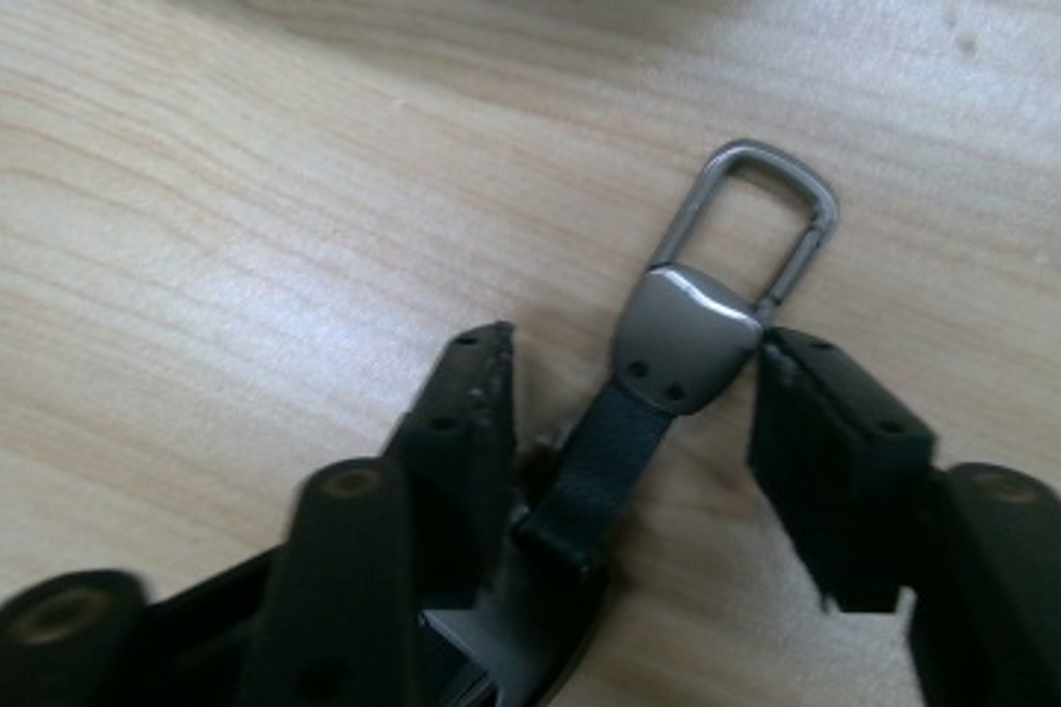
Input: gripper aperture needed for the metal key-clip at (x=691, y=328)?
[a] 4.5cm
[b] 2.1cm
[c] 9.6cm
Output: [b]
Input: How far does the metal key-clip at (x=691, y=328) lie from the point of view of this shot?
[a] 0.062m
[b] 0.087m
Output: [b]
